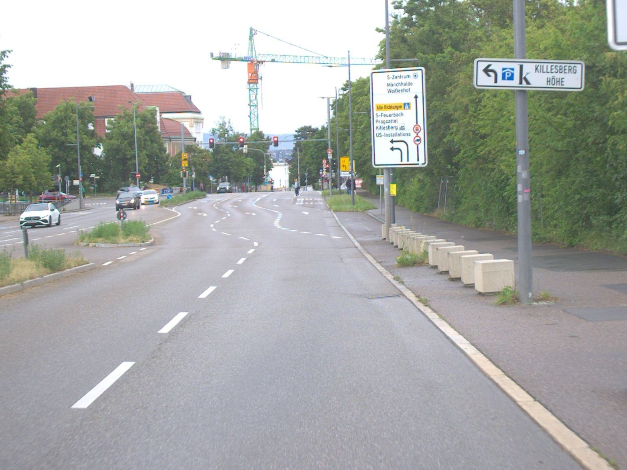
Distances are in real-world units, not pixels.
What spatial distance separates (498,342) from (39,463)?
720 centimetres

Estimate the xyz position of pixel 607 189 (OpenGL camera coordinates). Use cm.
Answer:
(657, 100, -3064)

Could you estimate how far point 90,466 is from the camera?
815 cm

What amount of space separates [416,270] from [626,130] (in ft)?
21.5

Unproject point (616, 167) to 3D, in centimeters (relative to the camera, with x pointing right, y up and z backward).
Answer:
(676, 151, -3063)

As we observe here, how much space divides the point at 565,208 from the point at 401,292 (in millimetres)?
11355

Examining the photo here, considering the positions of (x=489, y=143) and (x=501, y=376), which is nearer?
(x=501, y=376)

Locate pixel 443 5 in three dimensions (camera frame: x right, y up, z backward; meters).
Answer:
(6.20, 10.87, -65.56)

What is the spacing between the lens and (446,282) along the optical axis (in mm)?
24018

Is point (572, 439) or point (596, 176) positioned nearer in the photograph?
point (572, 439)

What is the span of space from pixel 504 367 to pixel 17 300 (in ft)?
35.8

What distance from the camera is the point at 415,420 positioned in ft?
32.8

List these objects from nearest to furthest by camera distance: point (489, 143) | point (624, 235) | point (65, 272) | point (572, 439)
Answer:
point (572, 439)
point (65, 272)
point (624, 235)
point (489, 143)

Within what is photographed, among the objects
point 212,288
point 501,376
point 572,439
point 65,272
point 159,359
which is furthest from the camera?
point 65,272

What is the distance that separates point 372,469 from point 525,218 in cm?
3633

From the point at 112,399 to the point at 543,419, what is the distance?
3.43 metres

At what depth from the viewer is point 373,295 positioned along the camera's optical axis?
22931mm

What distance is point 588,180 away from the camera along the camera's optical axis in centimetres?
3253

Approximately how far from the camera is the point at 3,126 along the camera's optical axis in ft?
98.5

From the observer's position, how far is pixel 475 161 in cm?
4940

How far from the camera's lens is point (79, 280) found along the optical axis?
26806 millimetres

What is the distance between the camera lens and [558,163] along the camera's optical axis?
32088 millimetres

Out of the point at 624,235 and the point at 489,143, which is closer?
the point at 624,235
